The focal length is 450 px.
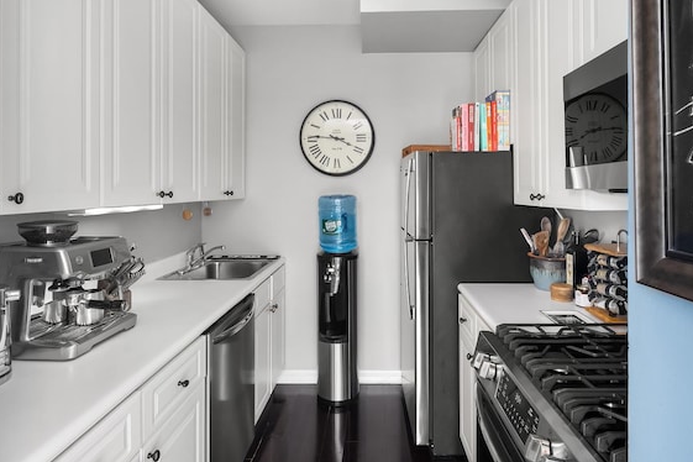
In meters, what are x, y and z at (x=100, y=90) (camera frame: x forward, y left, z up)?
(1.65, 0.89, 0.51)

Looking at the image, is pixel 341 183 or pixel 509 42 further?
pixel 341 183

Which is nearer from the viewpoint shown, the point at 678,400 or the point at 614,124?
the point at 678,400

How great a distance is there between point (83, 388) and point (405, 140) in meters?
2.64

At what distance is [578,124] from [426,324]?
131cm

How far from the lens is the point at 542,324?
5.18 feet

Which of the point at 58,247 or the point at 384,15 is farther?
the point at 384,15

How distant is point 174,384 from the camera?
1.53 meters

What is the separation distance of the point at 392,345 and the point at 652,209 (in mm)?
3025

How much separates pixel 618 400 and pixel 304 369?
2.75 m

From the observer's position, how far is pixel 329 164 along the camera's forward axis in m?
3.35

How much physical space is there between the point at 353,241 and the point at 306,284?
1.65 ft

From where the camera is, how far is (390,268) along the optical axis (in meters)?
3.37

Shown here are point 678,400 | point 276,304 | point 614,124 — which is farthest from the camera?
point 276,304

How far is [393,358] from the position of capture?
11.2 ft

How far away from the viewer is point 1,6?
48.2 inches

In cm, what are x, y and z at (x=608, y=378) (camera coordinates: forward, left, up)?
(105, -62, -35)

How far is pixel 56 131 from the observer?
4.73 ft

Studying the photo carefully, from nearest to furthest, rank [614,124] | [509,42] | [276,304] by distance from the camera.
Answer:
[614,124], [509,42], [276,304]

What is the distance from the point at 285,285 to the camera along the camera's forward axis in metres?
3.41

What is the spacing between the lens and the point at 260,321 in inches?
105

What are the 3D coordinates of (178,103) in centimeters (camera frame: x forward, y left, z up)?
(230, 85, 65)

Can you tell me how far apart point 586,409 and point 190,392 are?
1320 mm
